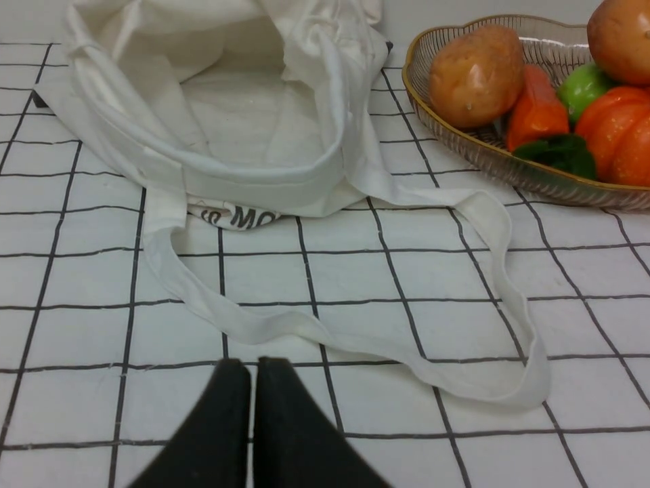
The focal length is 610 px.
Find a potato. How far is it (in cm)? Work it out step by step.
Location: (478, 65)
Opposite edges: (458, 37), (497, 117)
Size in pixels = sqrt((497 - 458)**2 + (117 - 37)**2) = 89 px
Physical size ~ 6.5 cm
Distance from the camera = focal length * physical size / size in pixels = 610 * 6.5 / 89 = 44.6 cm
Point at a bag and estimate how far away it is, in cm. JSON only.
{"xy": [210, 95], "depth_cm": 47.5}
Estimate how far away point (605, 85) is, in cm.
41.3
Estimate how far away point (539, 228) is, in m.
0.37
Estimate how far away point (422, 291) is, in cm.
33.0
